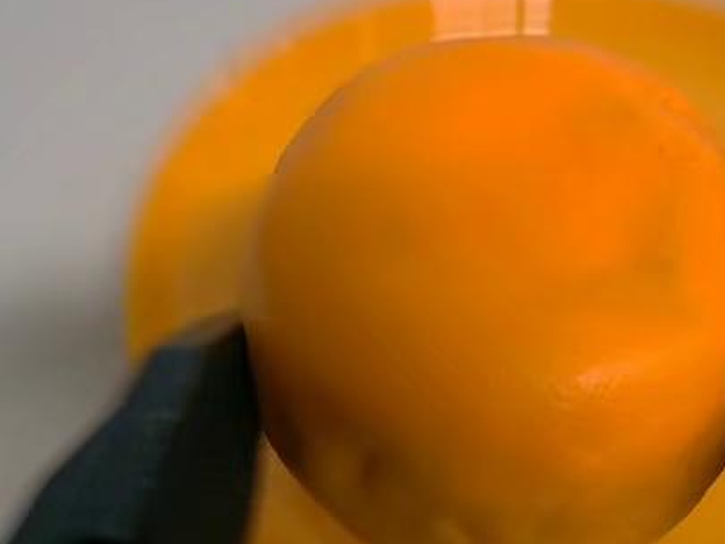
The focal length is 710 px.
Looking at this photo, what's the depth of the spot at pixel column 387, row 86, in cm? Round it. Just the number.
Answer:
9
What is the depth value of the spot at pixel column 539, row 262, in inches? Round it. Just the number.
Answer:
3
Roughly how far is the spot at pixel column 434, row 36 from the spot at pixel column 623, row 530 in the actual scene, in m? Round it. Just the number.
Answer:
0.17
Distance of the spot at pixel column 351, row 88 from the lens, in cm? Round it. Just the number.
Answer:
9
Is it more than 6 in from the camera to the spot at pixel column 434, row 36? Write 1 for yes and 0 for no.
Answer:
1
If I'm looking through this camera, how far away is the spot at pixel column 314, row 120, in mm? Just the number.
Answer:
94
